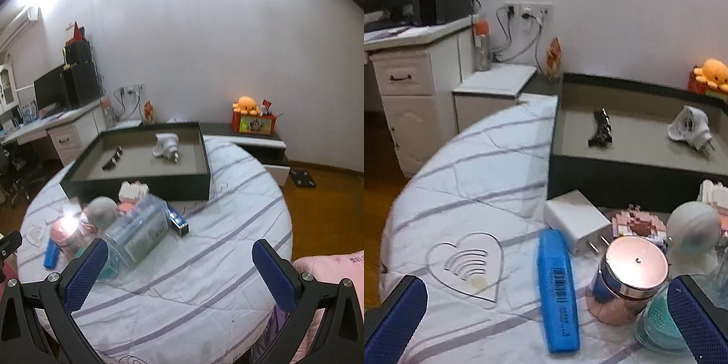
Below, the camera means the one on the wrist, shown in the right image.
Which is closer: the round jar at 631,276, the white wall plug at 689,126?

round jar

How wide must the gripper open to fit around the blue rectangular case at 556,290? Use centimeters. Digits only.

2.5

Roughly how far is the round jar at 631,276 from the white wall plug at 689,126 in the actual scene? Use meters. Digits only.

0.293

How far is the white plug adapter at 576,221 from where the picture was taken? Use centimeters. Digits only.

24.1

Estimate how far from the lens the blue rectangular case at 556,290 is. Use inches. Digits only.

7.8

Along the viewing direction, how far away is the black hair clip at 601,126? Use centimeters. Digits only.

37.8

